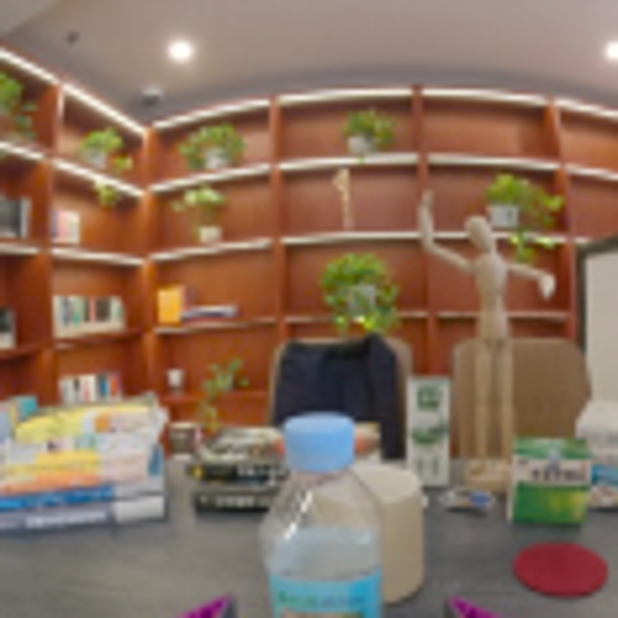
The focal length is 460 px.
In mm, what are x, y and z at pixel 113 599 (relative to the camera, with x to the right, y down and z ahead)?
(-167, 226, 298)

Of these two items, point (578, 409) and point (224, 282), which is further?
point (224, 282)

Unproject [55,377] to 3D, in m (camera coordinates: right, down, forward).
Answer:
(-1.145, 0.246, 1.844)

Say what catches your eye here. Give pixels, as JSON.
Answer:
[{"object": "blue-labelled water bottle", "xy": [330, 578]}]

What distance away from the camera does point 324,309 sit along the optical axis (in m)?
2.64

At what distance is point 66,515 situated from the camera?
0.44m

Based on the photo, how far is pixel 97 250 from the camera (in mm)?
2289

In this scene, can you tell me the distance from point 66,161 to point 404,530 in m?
2.31

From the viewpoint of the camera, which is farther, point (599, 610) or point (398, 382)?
point (398, 382)

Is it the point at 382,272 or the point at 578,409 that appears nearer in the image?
the point at 578,409

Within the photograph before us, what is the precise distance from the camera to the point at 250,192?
2.74 metres

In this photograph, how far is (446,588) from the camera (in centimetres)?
29.9

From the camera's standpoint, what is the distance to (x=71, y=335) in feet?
7.06

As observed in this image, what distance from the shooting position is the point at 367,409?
3.501 feet

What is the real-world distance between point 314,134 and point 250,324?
1212 mm

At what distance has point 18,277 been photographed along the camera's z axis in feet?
6.06

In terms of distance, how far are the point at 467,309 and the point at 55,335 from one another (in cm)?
208.3

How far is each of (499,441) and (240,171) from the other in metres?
2.35
